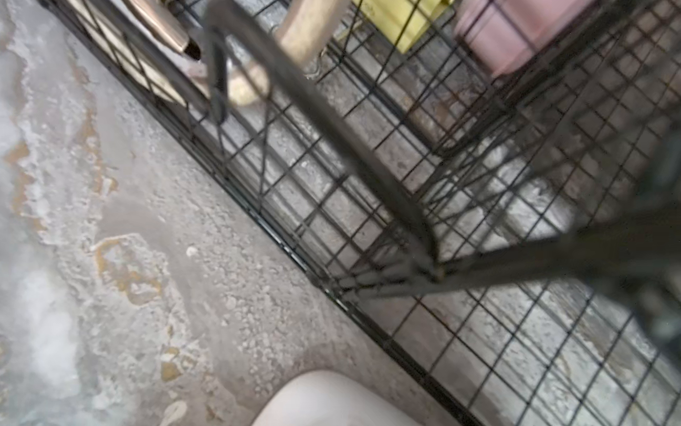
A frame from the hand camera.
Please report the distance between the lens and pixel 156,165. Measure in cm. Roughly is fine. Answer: roughly 11 cm
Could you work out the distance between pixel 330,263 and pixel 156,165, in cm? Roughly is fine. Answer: roughly 6 cm
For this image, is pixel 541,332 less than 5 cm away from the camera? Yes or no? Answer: no
